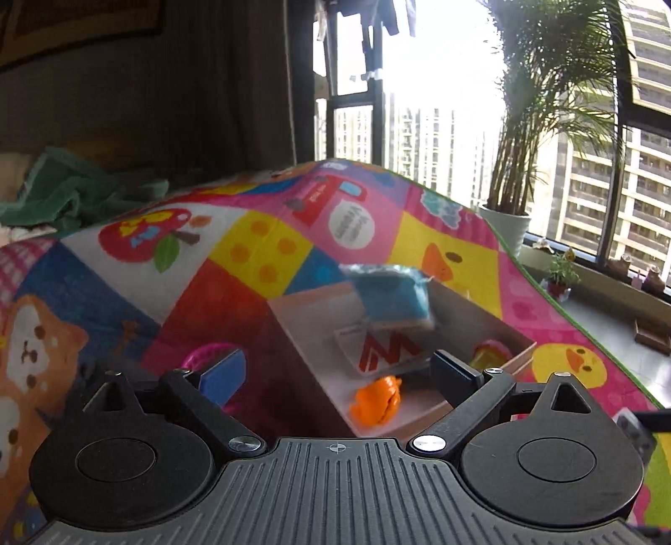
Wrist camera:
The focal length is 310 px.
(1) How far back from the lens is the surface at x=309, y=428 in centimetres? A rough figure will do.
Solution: 25
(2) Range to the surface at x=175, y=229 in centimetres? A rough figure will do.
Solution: 35
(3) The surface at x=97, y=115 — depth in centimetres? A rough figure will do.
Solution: 68
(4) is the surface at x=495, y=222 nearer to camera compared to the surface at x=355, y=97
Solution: Yes.
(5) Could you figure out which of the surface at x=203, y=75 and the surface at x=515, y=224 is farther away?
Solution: surface at x=515, y=224
